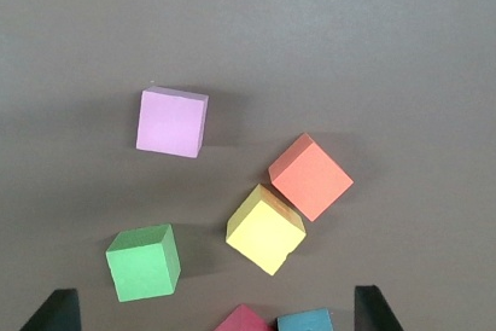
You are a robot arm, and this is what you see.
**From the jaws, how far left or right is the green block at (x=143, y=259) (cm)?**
Left: 9.7 cm.

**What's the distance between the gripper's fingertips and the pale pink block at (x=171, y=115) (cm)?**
31.6 cm.

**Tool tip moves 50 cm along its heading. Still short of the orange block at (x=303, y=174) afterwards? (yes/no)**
No.

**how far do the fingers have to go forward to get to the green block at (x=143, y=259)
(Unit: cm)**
31.1 cm.

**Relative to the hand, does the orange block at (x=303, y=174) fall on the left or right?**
Right.

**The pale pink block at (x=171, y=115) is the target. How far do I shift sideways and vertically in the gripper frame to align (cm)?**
Left: 6.3 cm; up: 3.2 cm.

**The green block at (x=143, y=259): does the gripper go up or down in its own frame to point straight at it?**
Down.

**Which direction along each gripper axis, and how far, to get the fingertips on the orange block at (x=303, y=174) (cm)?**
Right: 6.9 cm; down: 2.9 cm; forward: 30.8 cm.

